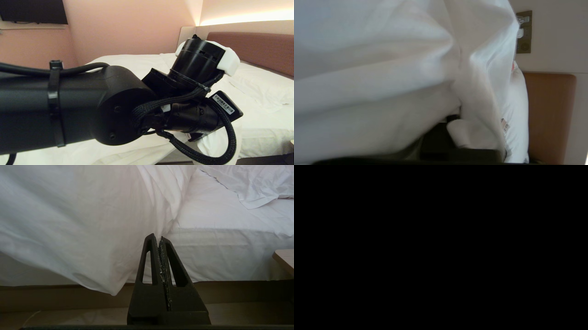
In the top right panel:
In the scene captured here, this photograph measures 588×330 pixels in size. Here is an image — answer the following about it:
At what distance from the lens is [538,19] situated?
2.935ft

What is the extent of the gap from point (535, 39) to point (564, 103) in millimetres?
450

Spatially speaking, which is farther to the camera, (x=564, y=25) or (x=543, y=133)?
(x=543, y=133)

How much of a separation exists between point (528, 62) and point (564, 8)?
342mm

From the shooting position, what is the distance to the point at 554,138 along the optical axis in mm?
1048

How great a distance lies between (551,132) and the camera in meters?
1.043

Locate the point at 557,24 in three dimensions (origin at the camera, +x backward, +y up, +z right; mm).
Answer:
(-856, 348, 664)

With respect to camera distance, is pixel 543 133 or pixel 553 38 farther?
pixel 543 133

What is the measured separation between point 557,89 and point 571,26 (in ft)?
1.240

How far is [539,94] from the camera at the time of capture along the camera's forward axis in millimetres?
1016

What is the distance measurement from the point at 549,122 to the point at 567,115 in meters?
0.113

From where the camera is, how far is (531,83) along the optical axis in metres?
1.024

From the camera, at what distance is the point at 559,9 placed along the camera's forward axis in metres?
0.829

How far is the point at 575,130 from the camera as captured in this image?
97.7cm

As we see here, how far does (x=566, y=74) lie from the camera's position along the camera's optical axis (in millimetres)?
910

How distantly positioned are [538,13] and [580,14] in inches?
7.71

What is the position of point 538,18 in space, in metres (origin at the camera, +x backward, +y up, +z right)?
(-0.894, 0.399, 0.581)

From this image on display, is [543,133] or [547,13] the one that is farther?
[543,133]

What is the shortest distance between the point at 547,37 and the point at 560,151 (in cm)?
80.3

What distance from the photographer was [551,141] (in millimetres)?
1065

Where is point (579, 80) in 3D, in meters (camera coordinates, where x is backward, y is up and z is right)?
(-0.886, 0.029, 0.821)
